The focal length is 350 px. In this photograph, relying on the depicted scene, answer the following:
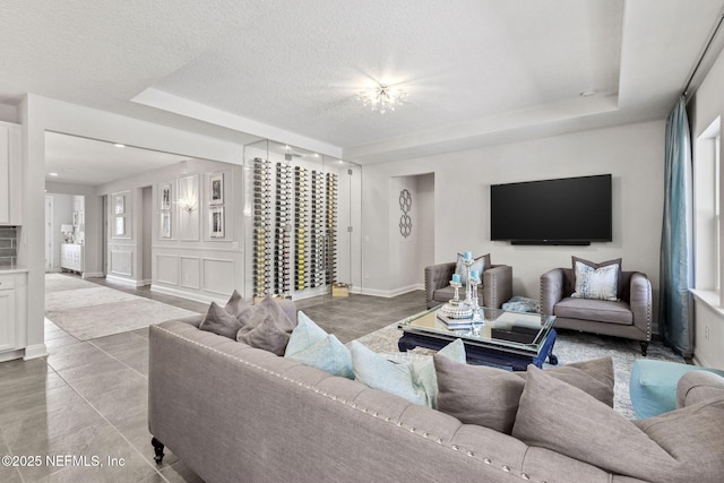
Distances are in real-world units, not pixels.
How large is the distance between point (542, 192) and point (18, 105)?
625cm

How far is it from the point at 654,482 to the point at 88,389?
134 inches

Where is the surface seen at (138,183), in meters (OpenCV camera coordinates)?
(-5.23, -1.35, 8.09)

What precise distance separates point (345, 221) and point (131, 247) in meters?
5.48

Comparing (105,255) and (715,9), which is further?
(105,255)

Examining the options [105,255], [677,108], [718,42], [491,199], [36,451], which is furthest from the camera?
[105,255]

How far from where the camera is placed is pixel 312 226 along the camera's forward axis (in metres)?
5.86

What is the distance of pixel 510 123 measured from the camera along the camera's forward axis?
4.55 meters

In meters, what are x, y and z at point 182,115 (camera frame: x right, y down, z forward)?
(-2.09, -1.46, 4.02)

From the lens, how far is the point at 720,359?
262 cm

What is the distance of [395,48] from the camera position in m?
2.97

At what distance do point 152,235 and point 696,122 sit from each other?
9202mm

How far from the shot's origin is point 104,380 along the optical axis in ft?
9.29

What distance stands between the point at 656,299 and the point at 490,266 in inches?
75.9

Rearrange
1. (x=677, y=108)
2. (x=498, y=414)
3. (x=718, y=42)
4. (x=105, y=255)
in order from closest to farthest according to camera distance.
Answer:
(x=498, y=414) < (x=718, y=42) < (x=677, y=108) < (x=105, y=255)

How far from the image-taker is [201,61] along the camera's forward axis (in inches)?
125

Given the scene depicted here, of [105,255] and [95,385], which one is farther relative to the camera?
[105,255]

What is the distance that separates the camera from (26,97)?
3342 mm

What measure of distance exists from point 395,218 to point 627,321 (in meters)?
4.05

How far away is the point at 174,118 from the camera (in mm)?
4082

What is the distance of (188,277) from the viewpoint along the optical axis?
6.63m

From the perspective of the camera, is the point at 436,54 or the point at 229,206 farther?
the point at 229,206

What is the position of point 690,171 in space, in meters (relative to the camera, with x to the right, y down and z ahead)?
(3.25, -0.69, 3.41)
